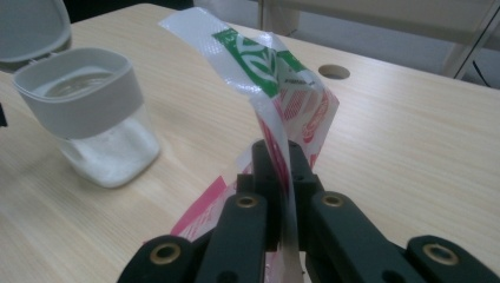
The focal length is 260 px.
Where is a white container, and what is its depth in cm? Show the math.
Location: (106, 147)
Edge pixels: (58, 54), (140, 171)
Apparent span = √((140 − 58)² + (171 − 54)²) = 143 px
Actual span ≈ 12.2 cm
Distance from the camera = focal length × actual span / apparent span = 260 × 12.2 / 143 = 22.2 cm
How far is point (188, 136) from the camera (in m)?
0.297
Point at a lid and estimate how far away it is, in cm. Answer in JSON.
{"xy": [35, 31], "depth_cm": 21.1}
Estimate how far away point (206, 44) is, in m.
0.084
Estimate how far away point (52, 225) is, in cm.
21.6
